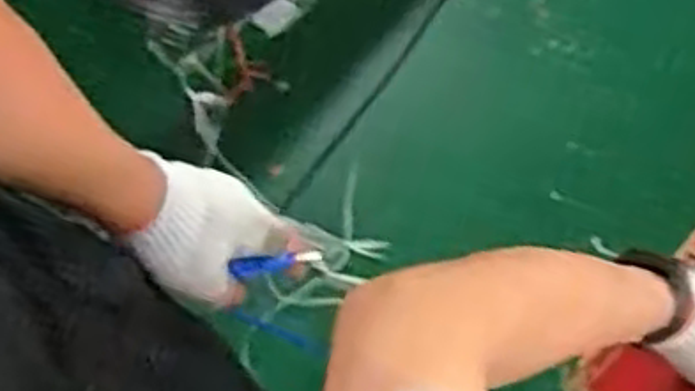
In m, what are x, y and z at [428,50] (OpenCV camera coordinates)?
(0.135, -0.241, 1.748)

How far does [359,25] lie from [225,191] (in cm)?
106.1

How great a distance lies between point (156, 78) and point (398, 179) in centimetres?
41.6

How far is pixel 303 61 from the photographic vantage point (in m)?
1.734

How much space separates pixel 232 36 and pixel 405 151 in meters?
0.337

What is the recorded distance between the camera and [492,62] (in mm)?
1715

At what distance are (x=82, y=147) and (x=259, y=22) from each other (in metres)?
1.168

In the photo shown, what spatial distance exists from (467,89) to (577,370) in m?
0.998

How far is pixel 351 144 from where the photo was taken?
1713 mm

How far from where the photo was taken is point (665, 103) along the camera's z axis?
166.1cm

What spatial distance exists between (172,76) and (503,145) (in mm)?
539

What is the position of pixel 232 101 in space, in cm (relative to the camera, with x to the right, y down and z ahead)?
(-18.3, -15.0, 168.7)

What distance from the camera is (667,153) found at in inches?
64.93

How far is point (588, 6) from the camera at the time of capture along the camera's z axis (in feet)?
5.665

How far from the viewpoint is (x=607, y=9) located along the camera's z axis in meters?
1.729

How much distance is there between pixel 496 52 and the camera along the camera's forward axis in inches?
67.39

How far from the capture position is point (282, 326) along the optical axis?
1508 mm

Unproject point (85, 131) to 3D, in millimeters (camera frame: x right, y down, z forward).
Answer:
(-151, -37, 617)
